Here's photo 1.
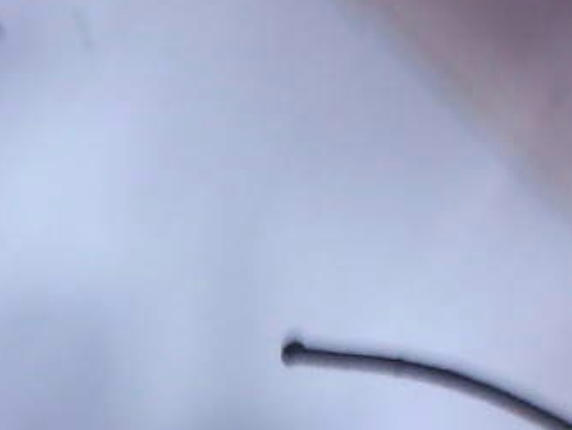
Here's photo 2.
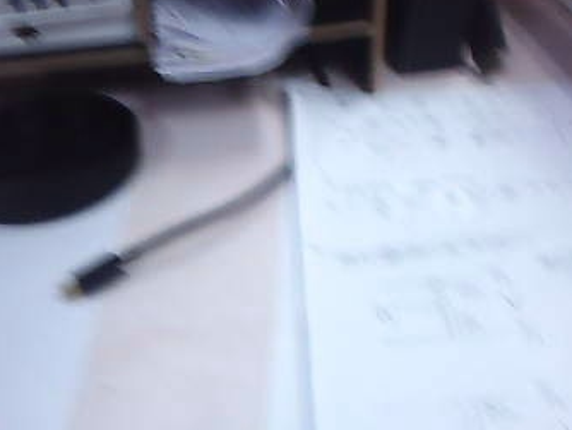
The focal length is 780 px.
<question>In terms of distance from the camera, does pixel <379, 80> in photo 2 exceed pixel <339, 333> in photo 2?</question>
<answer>Yes.</answer>
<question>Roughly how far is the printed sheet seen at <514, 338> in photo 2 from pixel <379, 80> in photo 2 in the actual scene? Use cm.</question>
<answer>My estimate is 19.8cm.</answer>
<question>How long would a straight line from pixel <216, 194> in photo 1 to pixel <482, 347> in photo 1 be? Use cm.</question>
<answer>I get 6.3cm.</answer>
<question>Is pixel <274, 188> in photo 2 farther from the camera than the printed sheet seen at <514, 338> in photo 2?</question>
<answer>Yes.</answer>
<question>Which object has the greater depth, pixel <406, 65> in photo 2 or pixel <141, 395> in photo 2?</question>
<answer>pixel <406, 65> in photo 2</answer>
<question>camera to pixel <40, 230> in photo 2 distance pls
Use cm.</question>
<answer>Close to 36.0cm.</answer>
